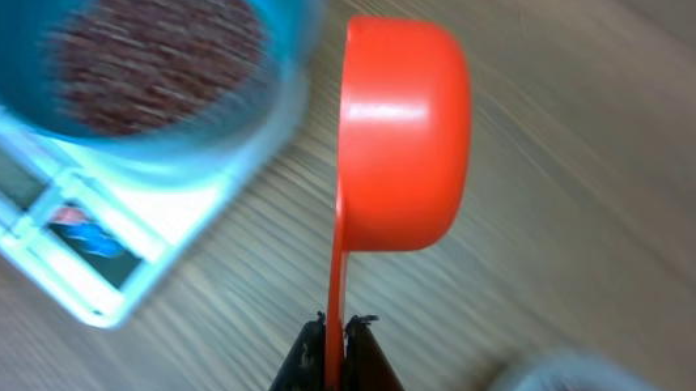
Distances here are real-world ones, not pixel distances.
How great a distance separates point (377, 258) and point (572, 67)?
210 millimetres

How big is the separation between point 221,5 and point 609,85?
0.284m

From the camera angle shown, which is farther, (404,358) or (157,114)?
(404,358)

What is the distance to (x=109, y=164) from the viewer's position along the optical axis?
25.3 centimetres

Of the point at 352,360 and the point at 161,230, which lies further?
the point at 161,230

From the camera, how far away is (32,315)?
252 millimetres

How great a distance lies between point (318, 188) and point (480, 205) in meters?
0.110

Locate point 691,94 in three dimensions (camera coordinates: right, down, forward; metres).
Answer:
(0.262, -0.077, 0.320)

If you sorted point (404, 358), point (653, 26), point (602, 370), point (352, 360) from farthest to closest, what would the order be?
point (653, 26) > point (404, 358) > point (602, 370) > point (352, 360)

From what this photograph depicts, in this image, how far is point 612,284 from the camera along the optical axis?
27.8cm

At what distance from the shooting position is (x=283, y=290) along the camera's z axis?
265 mm

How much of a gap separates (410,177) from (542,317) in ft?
0.733

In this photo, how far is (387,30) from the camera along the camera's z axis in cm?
10.0

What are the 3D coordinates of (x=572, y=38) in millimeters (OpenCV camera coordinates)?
(175, -122, 327)

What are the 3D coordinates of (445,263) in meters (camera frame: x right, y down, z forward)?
(0.063, 0.044, 0.275)

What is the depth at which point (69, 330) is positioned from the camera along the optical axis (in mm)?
251

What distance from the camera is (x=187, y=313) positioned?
0.258 m

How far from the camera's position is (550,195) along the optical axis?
0.292 meters

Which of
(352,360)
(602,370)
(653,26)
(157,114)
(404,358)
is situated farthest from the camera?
(653,26)

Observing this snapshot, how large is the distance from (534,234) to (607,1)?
8.21 inches

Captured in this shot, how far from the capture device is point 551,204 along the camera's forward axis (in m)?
0.290

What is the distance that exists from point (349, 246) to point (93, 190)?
0.700 feet
